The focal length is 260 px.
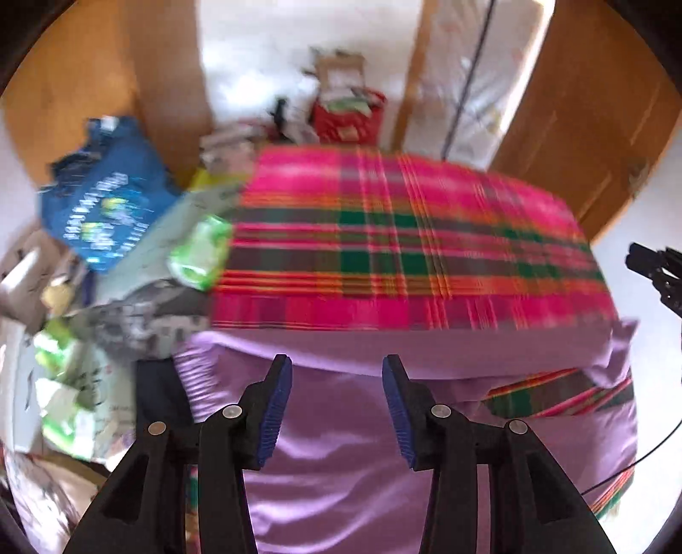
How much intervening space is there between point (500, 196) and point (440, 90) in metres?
1.228

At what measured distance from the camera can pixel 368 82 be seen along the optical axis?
0.917 m

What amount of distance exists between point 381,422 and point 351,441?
0.034 m

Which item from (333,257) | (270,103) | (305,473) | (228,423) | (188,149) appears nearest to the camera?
(228,423)

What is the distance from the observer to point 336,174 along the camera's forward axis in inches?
15.97

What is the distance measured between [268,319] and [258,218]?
0.498 feet

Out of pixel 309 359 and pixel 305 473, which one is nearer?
pixel 305 473

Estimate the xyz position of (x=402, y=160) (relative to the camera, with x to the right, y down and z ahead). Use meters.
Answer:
(0.118, -0.253, 0.448)

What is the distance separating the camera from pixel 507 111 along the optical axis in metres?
1.159

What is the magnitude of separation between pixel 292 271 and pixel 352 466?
222 mm

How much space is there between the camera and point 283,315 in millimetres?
280

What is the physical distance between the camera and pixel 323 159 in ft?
1.392

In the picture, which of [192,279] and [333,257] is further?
[192,279]

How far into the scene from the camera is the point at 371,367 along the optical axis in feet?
0.813

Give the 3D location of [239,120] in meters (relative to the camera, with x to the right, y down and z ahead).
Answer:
(-0.510, -0.875, 1.057)

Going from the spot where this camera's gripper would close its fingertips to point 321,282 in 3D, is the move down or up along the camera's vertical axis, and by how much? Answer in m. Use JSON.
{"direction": "up", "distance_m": 0.047}

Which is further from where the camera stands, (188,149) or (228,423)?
(188,149)

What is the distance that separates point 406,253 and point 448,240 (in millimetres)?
79

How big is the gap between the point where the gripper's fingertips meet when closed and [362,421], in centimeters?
12.7

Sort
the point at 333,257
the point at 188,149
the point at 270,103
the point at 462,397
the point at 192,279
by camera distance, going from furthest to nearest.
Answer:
1. the point at 270,103
2. the point at 188,149
3. the point at 192,279
4. the point at 333,257
5. the point at 462,397

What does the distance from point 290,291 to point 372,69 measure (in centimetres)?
116.9

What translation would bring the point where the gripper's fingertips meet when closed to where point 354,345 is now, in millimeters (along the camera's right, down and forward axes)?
(14, 18, 128)

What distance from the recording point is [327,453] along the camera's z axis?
8.06 inches

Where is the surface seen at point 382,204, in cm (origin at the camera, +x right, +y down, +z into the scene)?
(6.4, -13.3, 37.8)

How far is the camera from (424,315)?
295 millimetres

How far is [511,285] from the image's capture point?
331mm

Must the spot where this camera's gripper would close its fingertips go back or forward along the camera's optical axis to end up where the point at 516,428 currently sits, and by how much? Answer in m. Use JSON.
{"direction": "back", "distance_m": 0.069}
